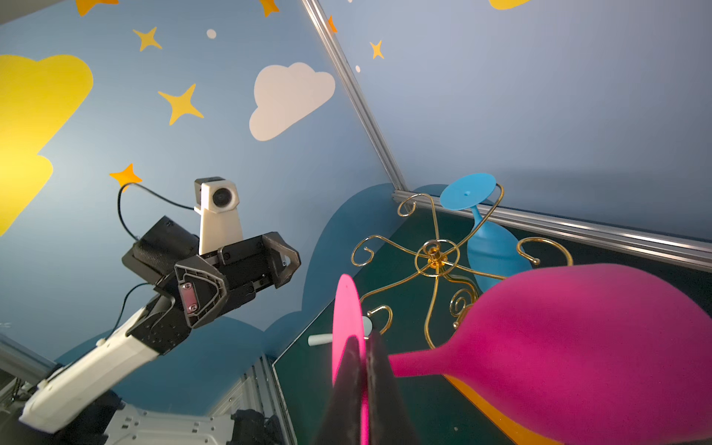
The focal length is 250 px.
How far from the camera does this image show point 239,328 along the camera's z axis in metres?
0.789

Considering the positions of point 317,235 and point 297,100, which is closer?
point 297,100

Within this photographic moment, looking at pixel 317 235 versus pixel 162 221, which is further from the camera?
pixel 317 235

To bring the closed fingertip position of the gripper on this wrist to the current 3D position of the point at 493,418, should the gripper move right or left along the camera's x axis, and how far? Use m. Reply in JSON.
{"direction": "right", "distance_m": 0.223}

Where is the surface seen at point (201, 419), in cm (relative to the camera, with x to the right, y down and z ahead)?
(-29.3, 37.6, 46.6)

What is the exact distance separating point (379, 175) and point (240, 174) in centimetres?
48.8

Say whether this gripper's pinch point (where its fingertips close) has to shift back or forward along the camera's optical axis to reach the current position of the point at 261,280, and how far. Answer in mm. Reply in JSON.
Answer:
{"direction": "forward", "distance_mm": 223}

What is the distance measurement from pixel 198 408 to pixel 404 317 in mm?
688

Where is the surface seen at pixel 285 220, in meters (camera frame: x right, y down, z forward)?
(-0.237, 0.047, 0.811)

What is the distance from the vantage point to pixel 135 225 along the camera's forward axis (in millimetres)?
626

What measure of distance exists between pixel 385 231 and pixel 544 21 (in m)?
0.745

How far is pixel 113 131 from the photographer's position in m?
0.581

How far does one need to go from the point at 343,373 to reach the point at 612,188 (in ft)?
2.020

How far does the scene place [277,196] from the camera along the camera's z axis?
789 millimetres

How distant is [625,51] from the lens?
0.347 m

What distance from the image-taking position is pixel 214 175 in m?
0.695

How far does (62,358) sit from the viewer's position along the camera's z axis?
59.5cm

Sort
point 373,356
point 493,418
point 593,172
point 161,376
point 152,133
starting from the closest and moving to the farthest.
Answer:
1. point 373,356
2. point 493,418
3. point 593,172
4. point 152,133
5. point 161,376

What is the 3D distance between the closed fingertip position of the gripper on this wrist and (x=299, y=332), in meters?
0.907

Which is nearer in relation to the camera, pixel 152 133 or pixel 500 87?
pixel 500 87

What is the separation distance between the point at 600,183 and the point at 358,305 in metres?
0.598

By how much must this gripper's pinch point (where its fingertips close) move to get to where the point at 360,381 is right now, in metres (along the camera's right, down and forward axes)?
(0.002, -0.003, -0.022)

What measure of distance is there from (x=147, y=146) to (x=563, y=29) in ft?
2.872

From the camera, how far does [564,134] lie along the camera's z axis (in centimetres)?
46.4

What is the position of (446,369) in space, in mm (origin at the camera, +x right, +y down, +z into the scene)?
(34, 60, 97)

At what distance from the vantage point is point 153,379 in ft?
2.268

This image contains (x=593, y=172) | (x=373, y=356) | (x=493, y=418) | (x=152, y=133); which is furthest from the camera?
(x=152, y=133)
